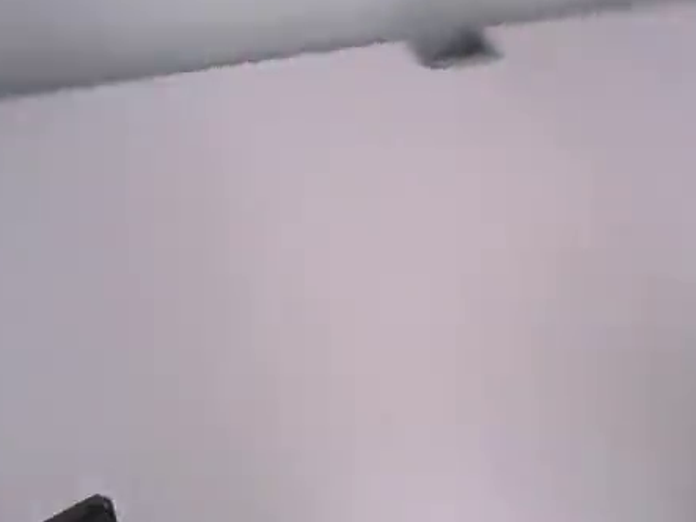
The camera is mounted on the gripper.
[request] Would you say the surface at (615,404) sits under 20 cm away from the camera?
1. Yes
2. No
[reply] 2.
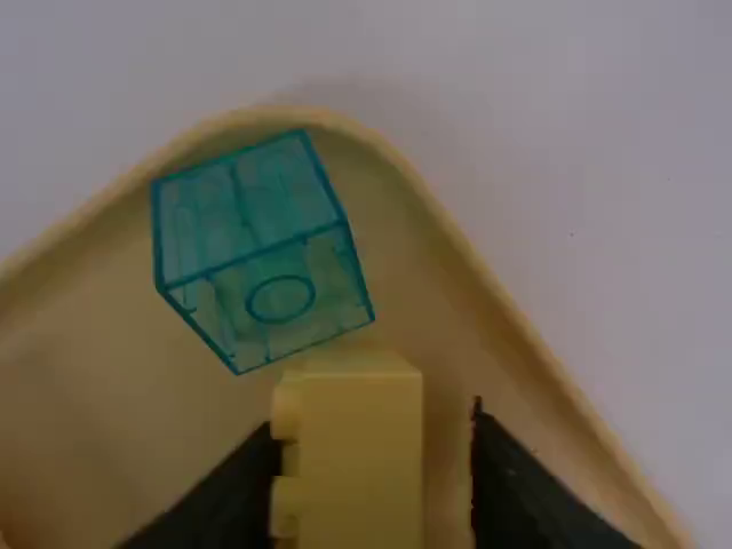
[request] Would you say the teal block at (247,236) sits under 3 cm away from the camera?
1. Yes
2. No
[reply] 2.
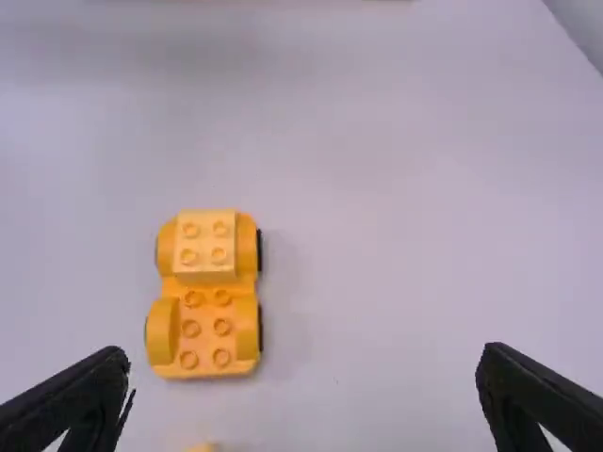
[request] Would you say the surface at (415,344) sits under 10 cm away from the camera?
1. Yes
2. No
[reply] 2.
